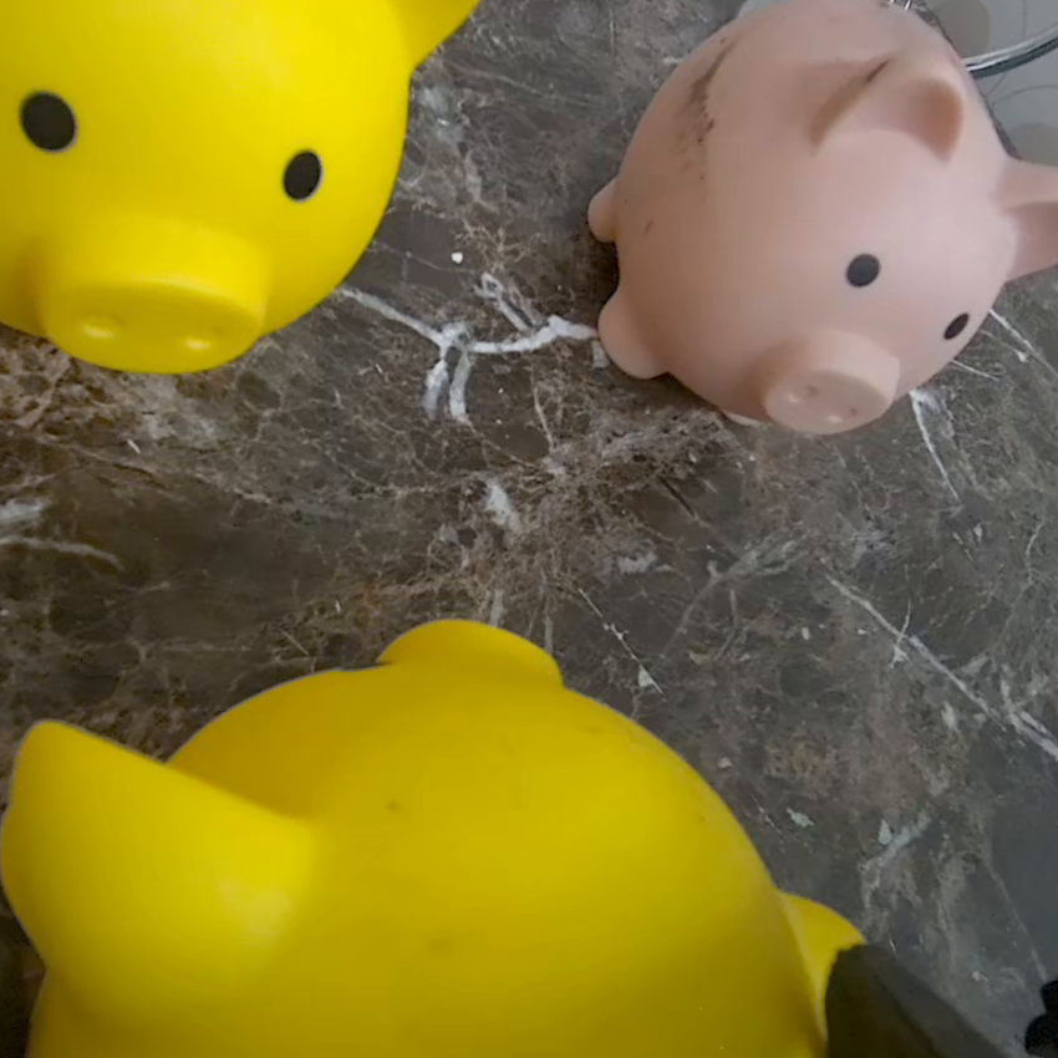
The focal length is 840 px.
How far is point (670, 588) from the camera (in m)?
0.246
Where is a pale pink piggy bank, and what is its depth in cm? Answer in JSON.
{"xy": [823, 214], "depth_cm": 20.4}
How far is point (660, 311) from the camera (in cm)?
24.5
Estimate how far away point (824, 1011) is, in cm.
9.7
